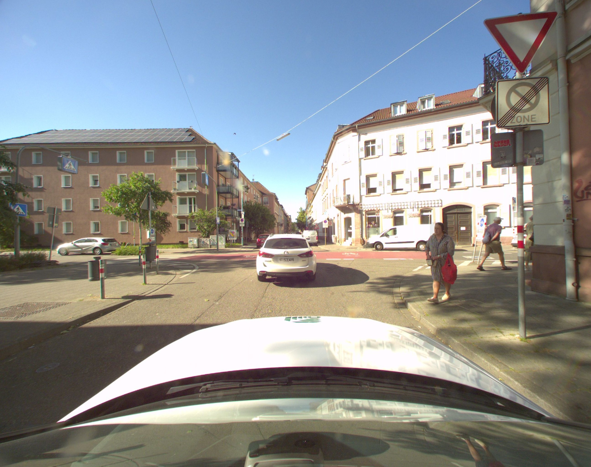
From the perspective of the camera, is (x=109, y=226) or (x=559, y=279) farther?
(x=109, y=226)

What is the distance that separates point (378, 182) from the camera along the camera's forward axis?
71.7 ft

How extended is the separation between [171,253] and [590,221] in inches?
857

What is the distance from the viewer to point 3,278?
24.9 ft

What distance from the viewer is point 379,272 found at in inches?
313

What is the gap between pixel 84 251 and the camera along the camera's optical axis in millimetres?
17772

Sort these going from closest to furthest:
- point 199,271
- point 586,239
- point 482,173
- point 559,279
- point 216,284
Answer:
point 586,239
point 559,279
point 216,284
point 199,271
point 482,173

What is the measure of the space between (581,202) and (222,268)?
33.4 feet

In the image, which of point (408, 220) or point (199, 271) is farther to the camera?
point (408, 220)

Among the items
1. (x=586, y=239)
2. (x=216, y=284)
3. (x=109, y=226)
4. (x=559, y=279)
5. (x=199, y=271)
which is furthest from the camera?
(x=109, y=226)

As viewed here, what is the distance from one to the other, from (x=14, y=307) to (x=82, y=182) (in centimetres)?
3108

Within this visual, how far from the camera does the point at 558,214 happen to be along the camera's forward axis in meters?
4.07

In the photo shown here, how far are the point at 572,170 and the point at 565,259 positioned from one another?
1547 mm

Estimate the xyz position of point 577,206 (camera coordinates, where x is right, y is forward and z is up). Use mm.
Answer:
(4830, 3848, 443)

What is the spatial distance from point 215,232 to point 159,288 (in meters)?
21.9

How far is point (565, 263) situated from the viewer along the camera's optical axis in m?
3.88

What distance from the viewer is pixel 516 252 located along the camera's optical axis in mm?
2827

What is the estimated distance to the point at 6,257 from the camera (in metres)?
9.51

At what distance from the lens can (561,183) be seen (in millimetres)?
3964

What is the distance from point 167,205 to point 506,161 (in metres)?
30.2

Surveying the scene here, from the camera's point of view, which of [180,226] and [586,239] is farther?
[180,226]

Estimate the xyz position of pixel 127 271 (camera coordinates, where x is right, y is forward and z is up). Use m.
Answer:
(-6.77, 8.68, -1.53)

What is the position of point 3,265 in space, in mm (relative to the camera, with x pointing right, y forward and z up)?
(-12826, 9578, -1402)
